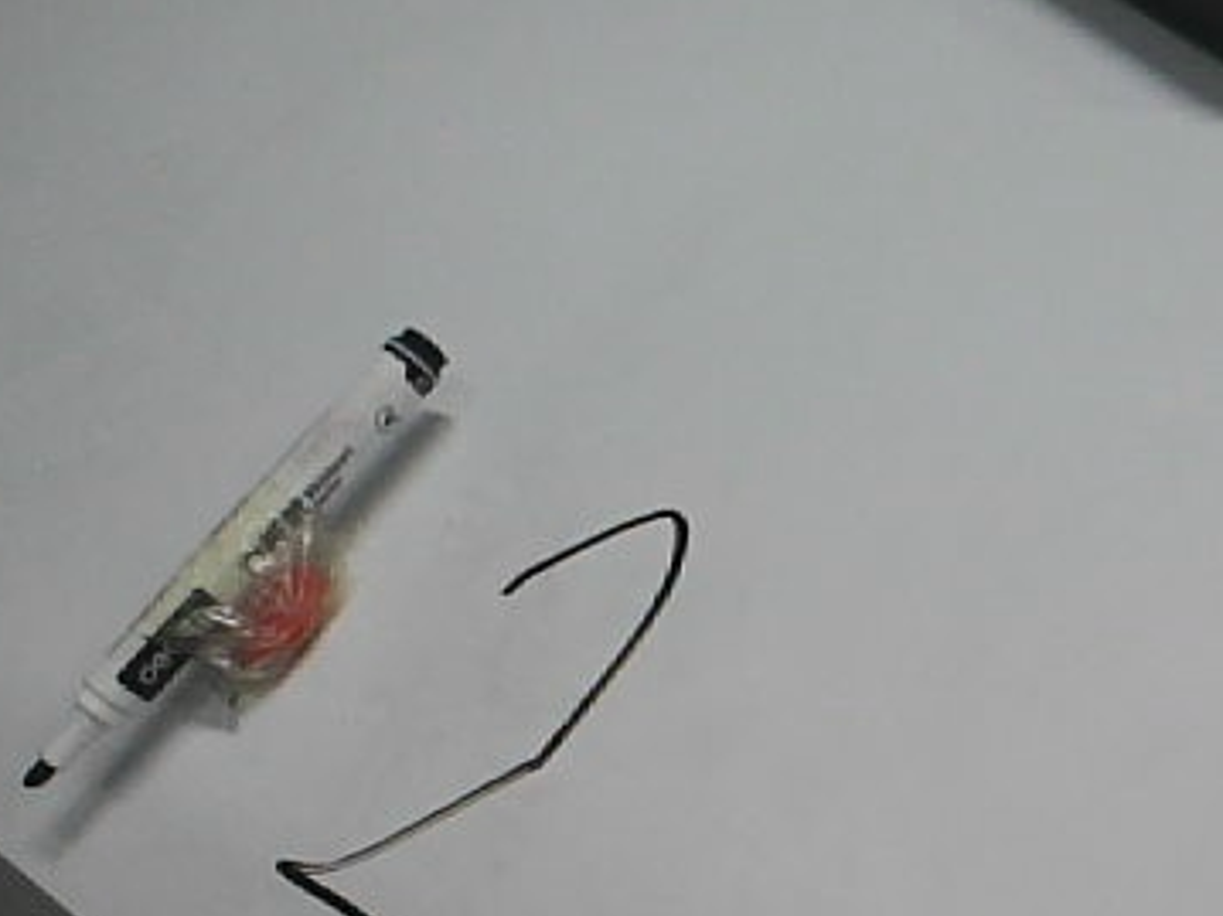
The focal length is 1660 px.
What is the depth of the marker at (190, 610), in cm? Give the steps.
Real size ≈ 13.7 cm
Edge pixels: (31, 785), (433, 345)
Size in pixels = √((433 − 31)² + (785 − 345)²) = 596 px
Distance from the camera = focal length × real size / size in pixels = 1660 × 13.7 / 596 = 38.2 cm
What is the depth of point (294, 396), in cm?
45.1
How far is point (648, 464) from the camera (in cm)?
38.2
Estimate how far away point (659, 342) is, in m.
0.404
